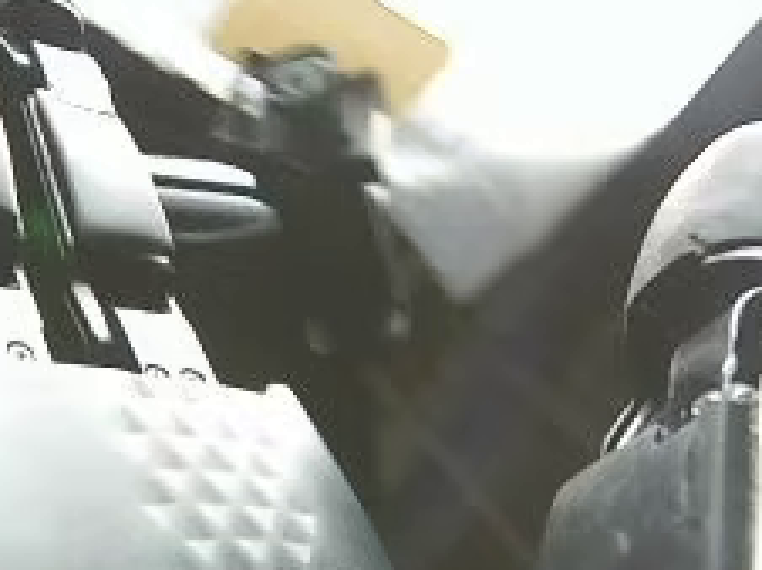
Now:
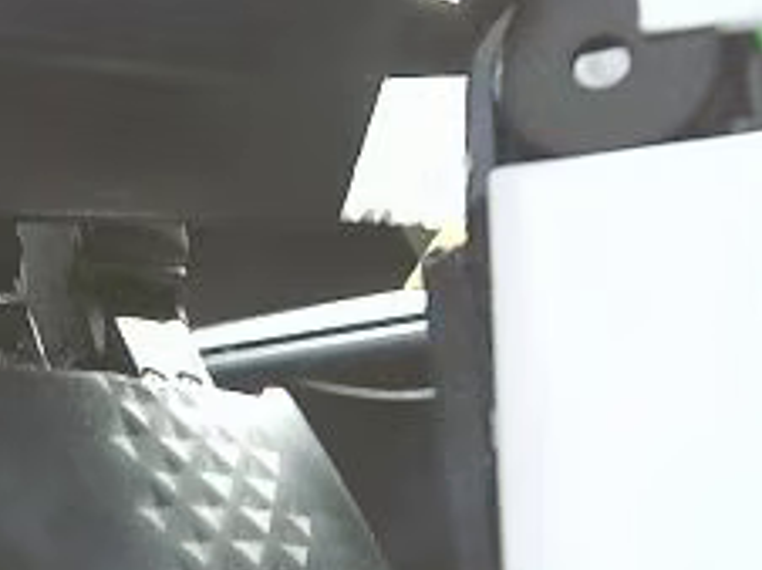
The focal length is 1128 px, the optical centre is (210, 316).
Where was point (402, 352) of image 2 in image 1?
[228, 216]
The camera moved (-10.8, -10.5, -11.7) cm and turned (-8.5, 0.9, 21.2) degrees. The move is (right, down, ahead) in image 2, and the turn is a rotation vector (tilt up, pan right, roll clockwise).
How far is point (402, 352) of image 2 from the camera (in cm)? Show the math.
In image 1: (228, 216)
Lens distortion: small
Corrected for the turn = (228, 216) rotated by (8.5, -0.9, -21.2) degrees = (141, 51)
Shift in y = 51 - 352 = -301 px
Pixels from centre = 51 - 316 = -265 px
Depth = (focal length * move down - pixels from centre * move ahead) / shift = (1128 * (-10.5) - (-265) * (-11.7)) / (-301) = (-11844 - 3100.5) / (-301) = -14944.5 / (-301) = 49.6 cm
